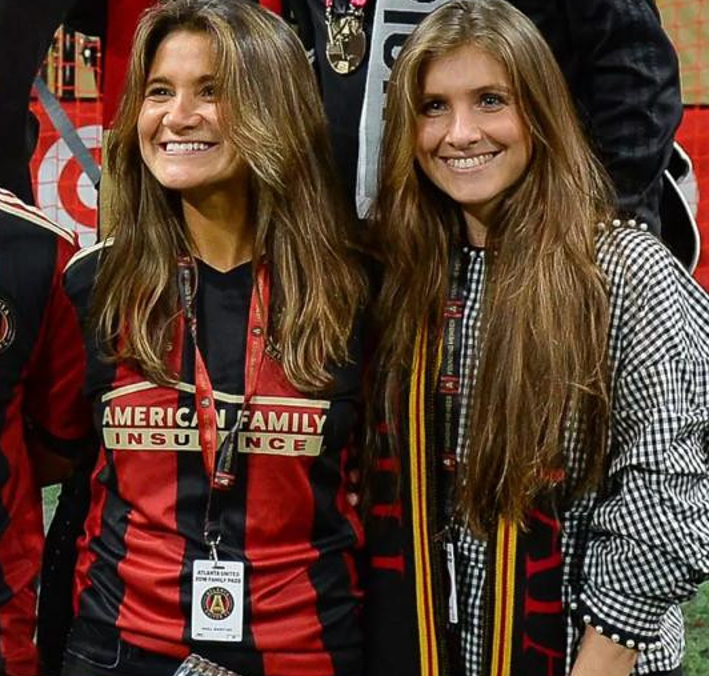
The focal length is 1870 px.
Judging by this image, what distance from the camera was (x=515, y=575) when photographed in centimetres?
227

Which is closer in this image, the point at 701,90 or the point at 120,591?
the point at 120,591

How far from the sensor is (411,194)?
233 centimetres

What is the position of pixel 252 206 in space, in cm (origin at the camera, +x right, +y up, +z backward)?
(-13, 17, -236)

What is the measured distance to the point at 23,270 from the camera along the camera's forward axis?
2338 millimetres

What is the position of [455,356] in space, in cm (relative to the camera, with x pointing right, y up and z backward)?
(12, -2, -231)

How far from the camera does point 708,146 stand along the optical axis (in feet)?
27.0

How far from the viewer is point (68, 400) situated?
2367 mm

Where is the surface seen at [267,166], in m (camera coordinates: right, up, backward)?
(-0.11, 0.21, -2.28)

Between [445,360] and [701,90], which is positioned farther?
[701,90]

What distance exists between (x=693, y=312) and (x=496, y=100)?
0.35m

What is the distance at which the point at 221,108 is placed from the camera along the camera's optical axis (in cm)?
230

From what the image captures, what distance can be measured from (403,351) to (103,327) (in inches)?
14.7

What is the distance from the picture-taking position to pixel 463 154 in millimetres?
2291

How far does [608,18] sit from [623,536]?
2.38 feet

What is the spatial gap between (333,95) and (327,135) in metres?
0.25

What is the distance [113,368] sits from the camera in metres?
2.31

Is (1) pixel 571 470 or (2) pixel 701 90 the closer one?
(1) pixel 571 470

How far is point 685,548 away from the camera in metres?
2.19

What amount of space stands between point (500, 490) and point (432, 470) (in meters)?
0.09

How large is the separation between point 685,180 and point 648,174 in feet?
1.29
